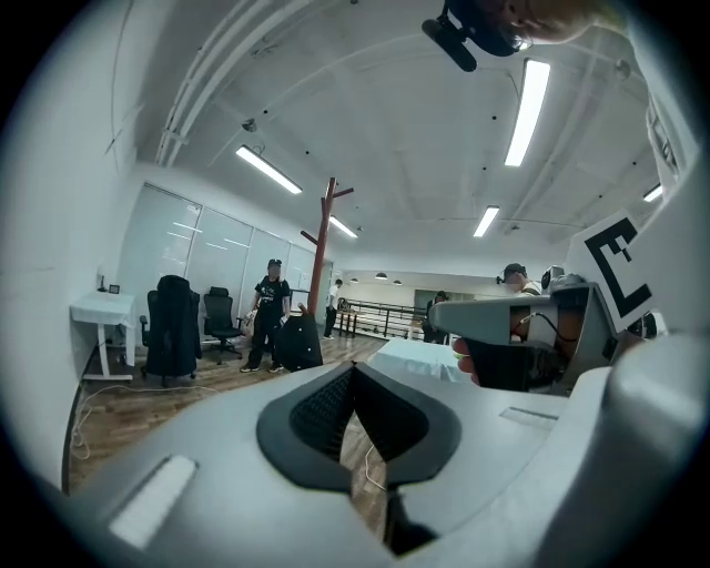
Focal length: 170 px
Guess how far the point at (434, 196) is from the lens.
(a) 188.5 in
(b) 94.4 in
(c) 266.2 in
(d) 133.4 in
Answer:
(d) 133.4 in
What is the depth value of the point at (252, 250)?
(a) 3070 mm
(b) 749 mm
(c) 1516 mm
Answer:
(a) 3070 mm
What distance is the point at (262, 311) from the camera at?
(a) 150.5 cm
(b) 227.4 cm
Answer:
(b) 227.4 cm
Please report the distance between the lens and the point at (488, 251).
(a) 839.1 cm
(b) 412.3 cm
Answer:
(b) 412.3 cm
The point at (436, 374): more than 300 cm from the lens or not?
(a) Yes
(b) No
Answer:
(b) No
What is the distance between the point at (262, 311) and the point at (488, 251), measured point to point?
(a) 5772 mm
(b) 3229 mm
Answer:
(a) 5772 mm
